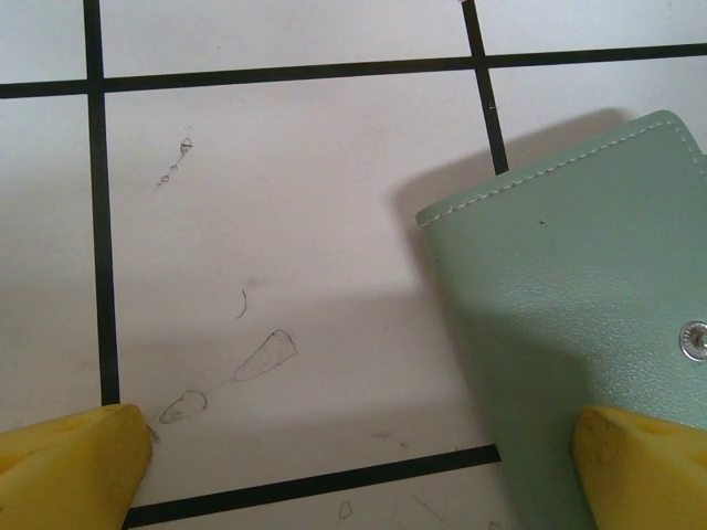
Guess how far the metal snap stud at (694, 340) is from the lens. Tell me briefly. Looks like 0.096 m.
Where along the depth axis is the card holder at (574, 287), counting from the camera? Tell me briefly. Looks like 0.096 m.
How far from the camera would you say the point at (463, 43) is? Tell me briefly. Roughly 0.120 m.
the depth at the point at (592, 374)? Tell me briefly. It's about 0.094 m away.
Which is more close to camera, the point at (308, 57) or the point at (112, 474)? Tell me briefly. The point at (112, 474) is nearer the lens.
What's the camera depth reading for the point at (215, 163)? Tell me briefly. Roughly 0.107 m from the viewpoint.
